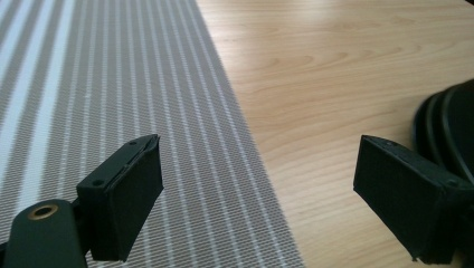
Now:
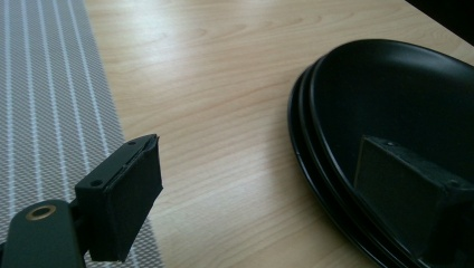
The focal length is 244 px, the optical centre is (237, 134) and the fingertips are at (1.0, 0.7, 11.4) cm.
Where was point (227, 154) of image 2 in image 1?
[348, 176]
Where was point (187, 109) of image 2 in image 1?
[306, 131]
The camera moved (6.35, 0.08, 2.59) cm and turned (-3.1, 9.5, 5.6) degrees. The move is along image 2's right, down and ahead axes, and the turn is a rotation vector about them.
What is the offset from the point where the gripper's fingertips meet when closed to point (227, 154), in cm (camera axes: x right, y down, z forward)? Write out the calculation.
In image 1: (348, 176)
Lens distortion: small
Corrected for the turn = (348, 176) rotated by (3.1, -9.5, -5.6) degrees = (304, 152)
Disparity in x = 304 - 227 = 77 px
Pixels from centre = 304 - 237 = 67 px
Depth = (focal length * move right - pixels from centre * move ahead) / disparity = (244 * 6.35 - 67 * 2.59) / 77 = (1549.4 - 173.53) / 77 = 1375.87 / 77 = 17.9 cm
Right of the camera = (x - centre x) * depth / focal length = (227 - 237) * 17.9 / 244 = -0.7 cm
Down from the camera = (y - centre y) * depth / focal length = (154 - 134) * 17.9 / 244 = 1.5 cm
From the fingertips = (right, down, depth) - fingertips = (-0.7, 1.5, 17.9) - (1.0, 0.7, 11.4) = (-1.7, 0.8, 6.5) cm
Would closing now pinch that exact spot? no
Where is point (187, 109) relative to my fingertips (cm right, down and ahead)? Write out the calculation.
In image 1: (306, 131)
Lens distortion: small
Corrected for the turn = (306, 131) rotated by (3.1, -9.5, -5.6) degrees = (263, 113)
Disparity in x = 263 - 187 = 76 px
Pixels from centre = 263 - 237 = 26 px
Depth = (focal length * move right - pixels from centre * move ahead) / disparity = (244 * 6.35 - 26 * 2.59) / 76 = (1549.4 - 67.34) / 76 = 1482.06 / 76 = 19.5 cm
Right of the camera = (x - centre x) * depth / focal length = (187 - 237) * 19.5 / 244 = -4.0 cm
Down from the camera = (y - centre y) * depth / focal length = (109 - 134) * 19.5 / 244 = -2.0 cm
From the fingertips = (right, down, depth) - fingertips = (-4.0, -2.0, 19.5) - (1.0, 0.7, 11.4) = (-5.0, -2.7, 8.1) cm
Would closing now pinch that exact spot? no
